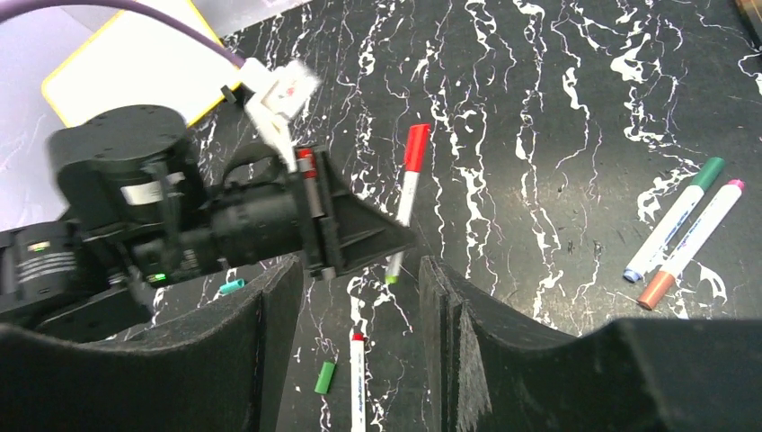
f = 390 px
### In image coordinates where x increases rightward, what sign, negative or positive, does the horizontal displacement from the white pen at pixel (x=395, y=263) to the green pen cap at pixel (x=713, y=166) have?
positive

### Which side of the green pen cap at pixel (x=713, y=166) needs a block so the white pen at pixel (x=395, y=263) can't slide sideways into it, right or left, from the camera's view?
left

